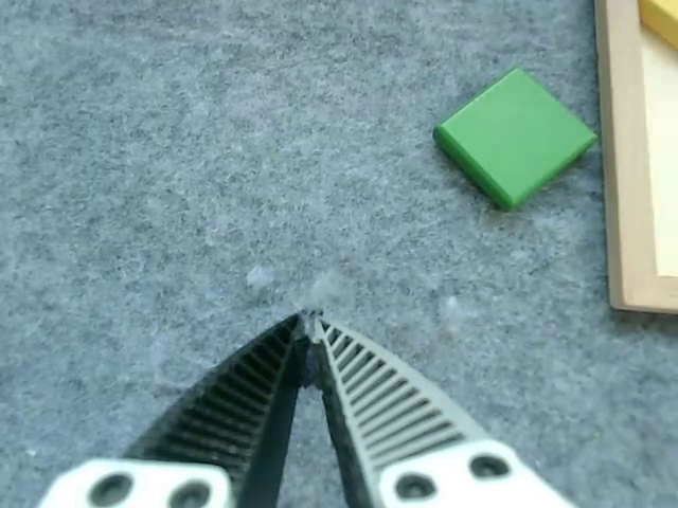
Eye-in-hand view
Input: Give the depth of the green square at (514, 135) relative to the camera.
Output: Approximately 14.7 cm
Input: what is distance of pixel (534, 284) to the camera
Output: Approximately 14.5 cm
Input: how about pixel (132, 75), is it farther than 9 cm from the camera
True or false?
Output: True
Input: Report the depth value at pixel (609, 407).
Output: Approximately 13.5 cm
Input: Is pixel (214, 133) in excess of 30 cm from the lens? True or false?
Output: False
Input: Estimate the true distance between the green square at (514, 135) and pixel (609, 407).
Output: Approximately 8.3 cm
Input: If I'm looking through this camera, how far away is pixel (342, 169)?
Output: Approximately 15.9 cm
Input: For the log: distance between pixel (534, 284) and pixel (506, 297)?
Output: Approximately 0.9 cm
